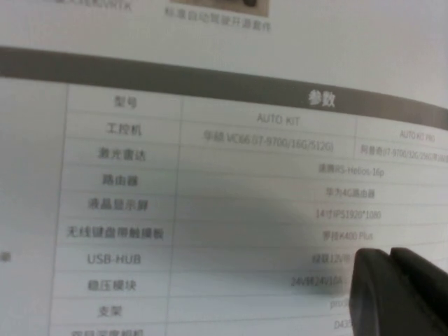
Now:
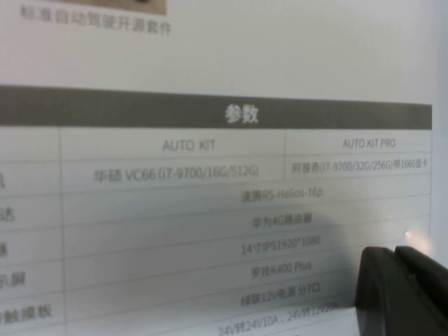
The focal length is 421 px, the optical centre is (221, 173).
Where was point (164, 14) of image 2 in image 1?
[267, 16]
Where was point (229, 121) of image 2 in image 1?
[311, 103]
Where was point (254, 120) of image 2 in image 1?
[331, 104]
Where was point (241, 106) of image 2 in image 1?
[321, 92]
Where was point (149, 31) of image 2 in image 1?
[254, 28]
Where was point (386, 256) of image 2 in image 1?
on the gripper
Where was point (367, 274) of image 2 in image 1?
on the gripper
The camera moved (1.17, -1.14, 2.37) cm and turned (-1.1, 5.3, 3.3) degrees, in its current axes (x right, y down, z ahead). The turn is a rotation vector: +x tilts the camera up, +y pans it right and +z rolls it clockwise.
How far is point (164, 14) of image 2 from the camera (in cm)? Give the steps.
In image 1: (267, 16)
Lens distortion: small
With the camera's turn undone = (267, 16) rotated by (1.1, -5.3, -3.3) degrees = (219, 6)
Shift in x = 219 − 164 = 55 px
Pixels from centre = 219 − 221 = -2 px
Depth = (focal length × move right − pixels from centre × move ahead) / shift = (421 × 1.17 − (-2) × 2.37) / 55 = (492.57 − (-4.74)) / 55 = 497.31 / 55 = 9.0 cm
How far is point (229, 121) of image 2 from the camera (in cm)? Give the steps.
In image 1: (311, 103)
Lens distortion: small
With the camera's turn undone = (311, 103) rotated by (1.1, -5.3, -3.3) degrees = (267, 92)
Shift in x = 267 − 229 = 38 px
Pixels from centre = 267 − 221 = 46 px
Depth = (focal length × move right − pixels from centre × move ahead) / shift = (421 × 1.17 − 46 × 2.37) / 38 = (492.57 − 109.02) / 38 = 383.55 / 38 = 10.1 cm
